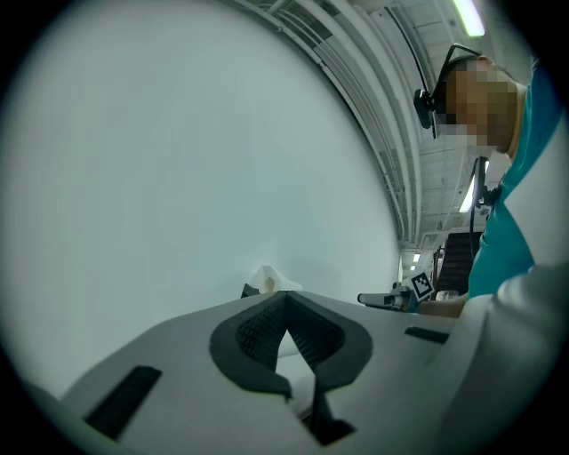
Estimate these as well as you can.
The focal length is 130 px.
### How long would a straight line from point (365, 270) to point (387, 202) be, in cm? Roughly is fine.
143 cm

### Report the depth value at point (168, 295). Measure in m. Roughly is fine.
0.18 m

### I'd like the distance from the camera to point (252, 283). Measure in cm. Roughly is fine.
29 cm

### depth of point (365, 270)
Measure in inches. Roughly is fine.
35 in

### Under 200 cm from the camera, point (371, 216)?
Yes

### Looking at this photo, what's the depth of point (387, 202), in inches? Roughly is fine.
67 in

